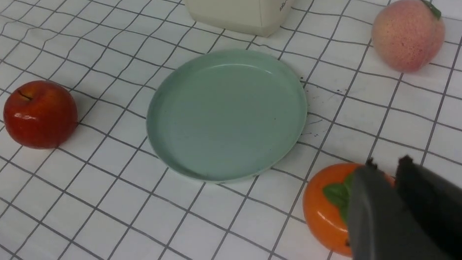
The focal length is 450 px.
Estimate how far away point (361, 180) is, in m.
0.099
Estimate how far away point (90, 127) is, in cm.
56.5
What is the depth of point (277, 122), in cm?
50.8
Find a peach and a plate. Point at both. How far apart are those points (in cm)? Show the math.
Peach: pixel (408, 26), depth: about 46.6 cm
Plate: pixel (226, 119), depth: about 52.5 cm
Gap in the image plane: about 21.2 cm
Depth gap = 52.5 - 46.6 = 5.9 cm
Total distance = sqrt(gap in the image plane^2 + depth gap^2) = sqrt(21.2^2 + 5.9^2) = 22.0 cm
